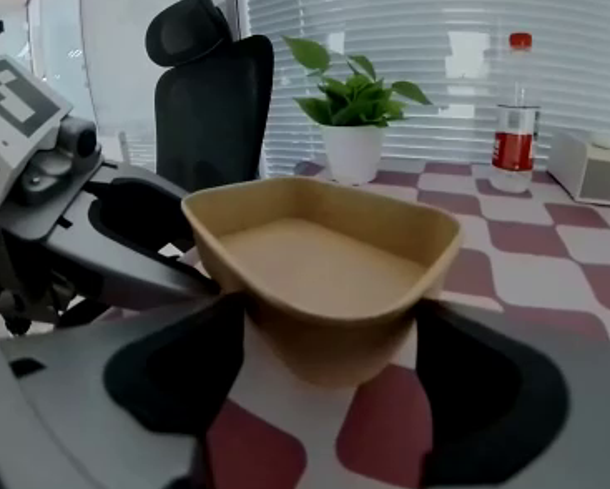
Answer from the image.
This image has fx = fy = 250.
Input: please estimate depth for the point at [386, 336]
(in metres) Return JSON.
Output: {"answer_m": 0.08}
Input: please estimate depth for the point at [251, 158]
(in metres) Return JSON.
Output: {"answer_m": 0.39}
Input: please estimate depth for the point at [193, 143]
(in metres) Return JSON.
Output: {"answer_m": 0.51}
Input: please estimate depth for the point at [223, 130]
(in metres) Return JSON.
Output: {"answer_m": 0.42}
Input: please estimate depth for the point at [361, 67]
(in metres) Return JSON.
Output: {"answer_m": 0.34}
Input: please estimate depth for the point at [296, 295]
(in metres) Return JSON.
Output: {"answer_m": 0.12}
